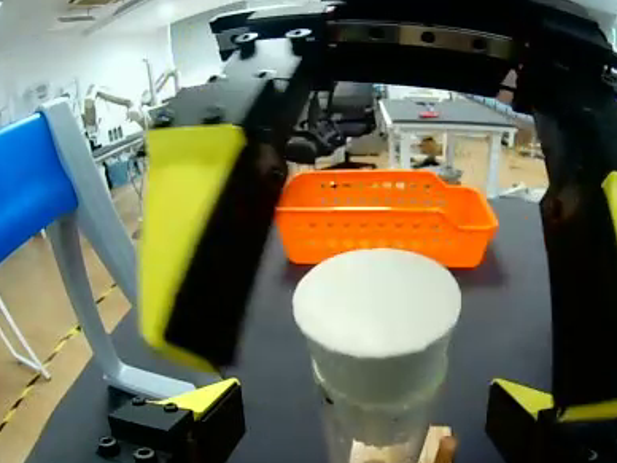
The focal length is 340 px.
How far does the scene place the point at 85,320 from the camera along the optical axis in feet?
0.82

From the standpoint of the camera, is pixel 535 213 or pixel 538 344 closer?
pixel 538 344

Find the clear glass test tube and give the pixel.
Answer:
(371, 454)

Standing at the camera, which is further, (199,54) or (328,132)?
(199,54)

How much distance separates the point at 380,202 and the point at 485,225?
17.4 cm

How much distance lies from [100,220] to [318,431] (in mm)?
222

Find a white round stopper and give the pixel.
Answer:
(377,317)

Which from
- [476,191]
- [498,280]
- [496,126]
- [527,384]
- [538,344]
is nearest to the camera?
[527,384]

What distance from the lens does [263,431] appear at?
241 millimetres

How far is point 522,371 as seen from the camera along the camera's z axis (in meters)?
0.25

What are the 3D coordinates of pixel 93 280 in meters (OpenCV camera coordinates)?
(-1.577, 0.308, 2.066)

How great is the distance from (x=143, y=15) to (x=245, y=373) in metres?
5.55

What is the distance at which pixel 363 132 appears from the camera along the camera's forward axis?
9.537 ft

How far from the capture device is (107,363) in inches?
11.05

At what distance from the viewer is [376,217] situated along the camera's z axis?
389 millimetres

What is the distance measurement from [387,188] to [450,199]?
103mm

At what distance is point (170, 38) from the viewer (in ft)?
16.81

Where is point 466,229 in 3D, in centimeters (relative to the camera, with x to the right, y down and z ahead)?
(18.6, -0.4, 37.0)

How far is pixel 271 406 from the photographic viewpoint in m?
0.26
